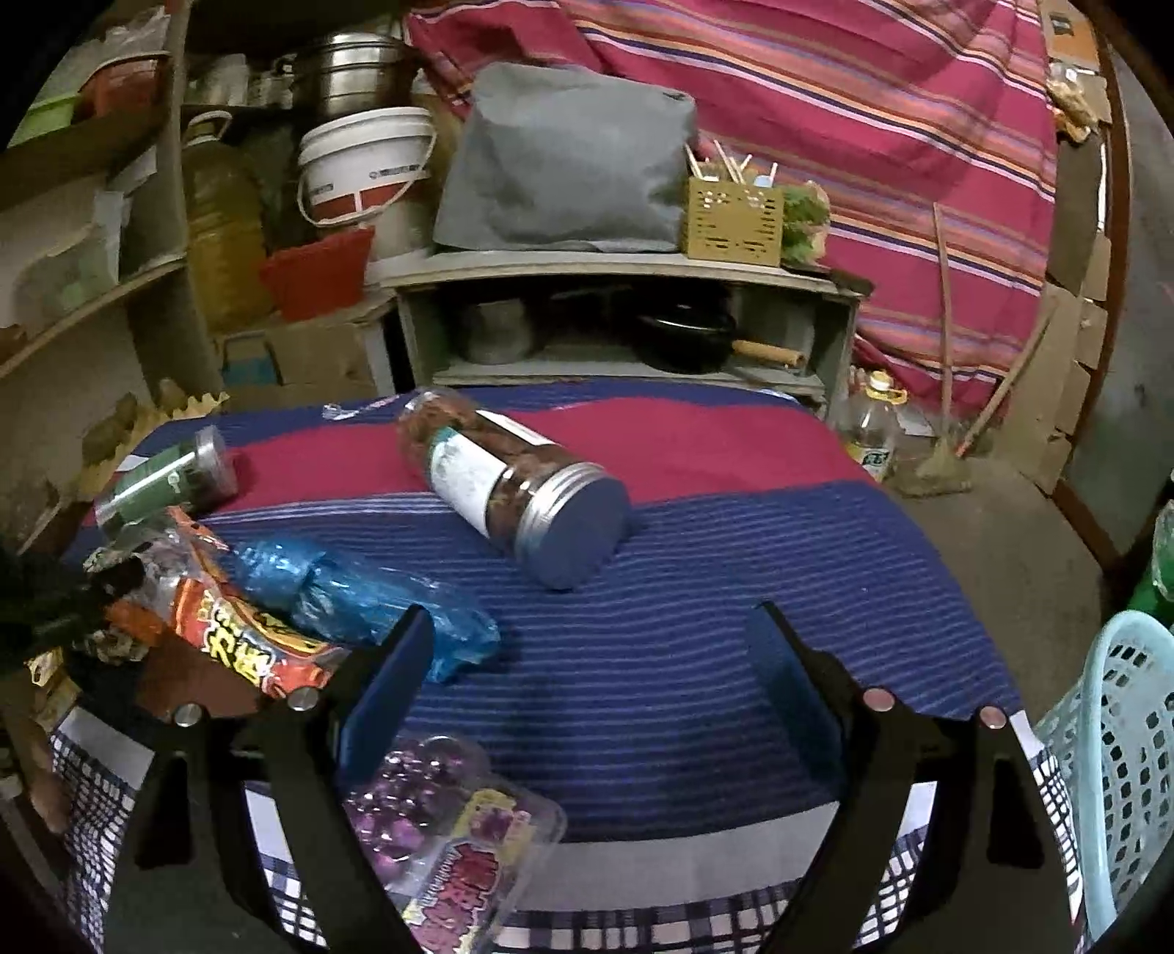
Without touching the camera, which way should the blue plastic bag located at (336,597) be moved sideways so that it's centred horizontally in the frame?
right

To put the blue plastic bag located at (336,597) where the jar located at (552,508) is, should it go right or left in the photo?
right

Is the jar narrower than 10 centimeters or not? Reply YES or NO.
YES

